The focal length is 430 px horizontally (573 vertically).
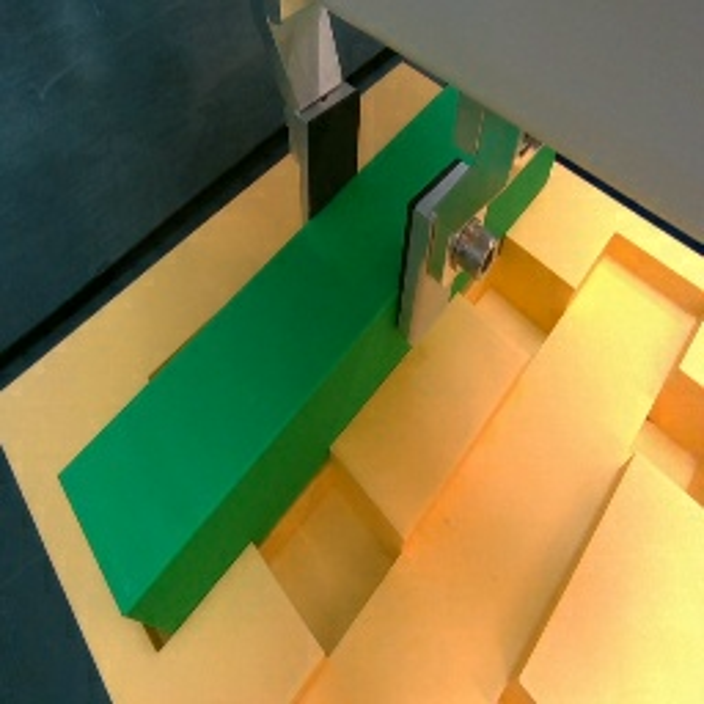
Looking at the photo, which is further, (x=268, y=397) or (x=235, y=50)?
(x=235, y=50)

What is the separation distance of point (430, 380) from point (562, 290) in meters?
0.07

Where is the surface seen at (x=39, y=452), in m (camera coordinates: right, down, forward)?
(-0.104, 0.025, 0.146)

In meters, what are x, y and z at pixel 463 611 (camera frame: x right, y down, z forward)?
(0.036, 0.058, 0.129)

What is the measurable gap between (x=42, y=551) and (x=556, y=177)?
0.858ft

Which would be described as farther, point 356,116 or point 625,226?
point 625,226

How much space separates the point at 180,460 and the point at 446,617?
0.09m

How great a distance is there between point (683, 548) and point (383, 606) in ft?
0.29

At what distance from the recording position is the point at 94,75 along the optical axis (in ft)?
0.78

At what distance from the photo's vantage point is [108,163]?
0.24 m

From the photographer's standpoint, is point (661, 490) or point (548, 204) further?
point (548, 204)

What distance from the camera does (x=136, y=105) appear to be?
24.8 centimetres

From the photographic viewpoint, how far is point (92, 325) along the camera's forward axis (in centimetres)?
16.9

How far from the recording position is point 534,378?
16.3cm

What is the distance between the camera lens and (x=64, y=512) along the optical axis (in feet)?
0.45

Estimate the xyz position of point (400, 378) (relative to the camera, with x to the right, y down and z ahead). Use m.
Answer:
(0.020, 0.006, 0.154)

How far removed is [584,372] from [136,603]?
15.8 cm

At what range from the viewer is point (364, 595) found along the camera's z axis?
147mm

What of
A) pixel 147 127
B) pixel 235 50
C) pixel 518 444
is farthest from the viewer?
pixel 235 50

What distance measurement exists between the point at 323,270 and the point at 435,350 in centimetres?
5.0

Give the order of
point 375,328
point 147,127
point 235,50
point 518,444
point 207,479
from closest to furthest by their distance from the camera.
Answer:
point 207,479
point 375,328
point 518,444
point 147,127
point 235,50

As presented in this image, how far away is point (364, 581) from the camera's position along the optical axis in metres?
0.15

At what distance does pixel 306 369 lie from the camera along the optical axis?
120 millimetres
